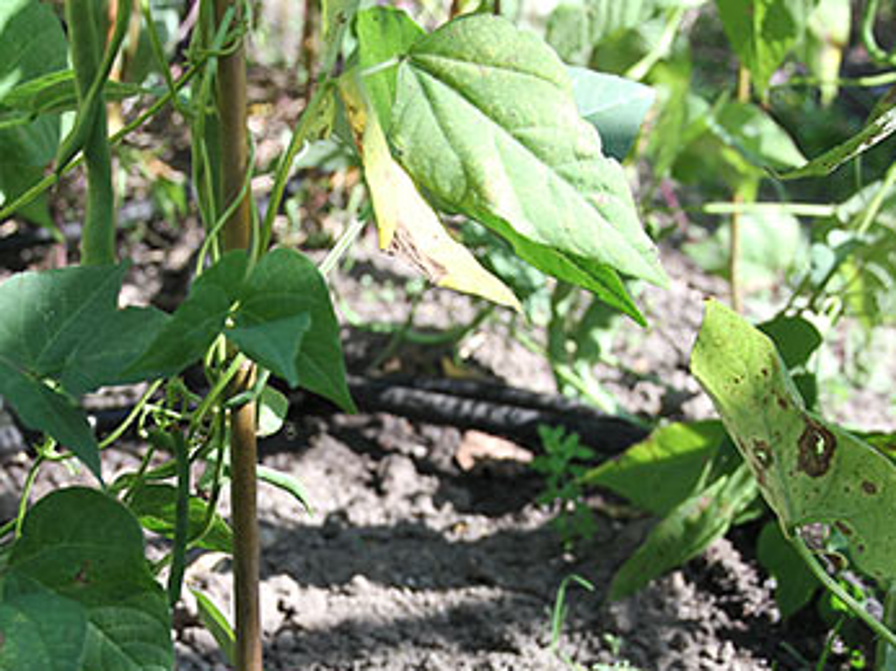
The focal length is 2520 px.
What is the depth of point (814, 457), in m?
0.917
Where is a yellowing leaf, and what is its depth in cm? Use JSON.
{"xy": [415, 216], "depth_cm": 85.4}
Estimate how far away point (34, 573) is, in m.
0.858
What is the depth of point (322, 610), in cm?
144.4
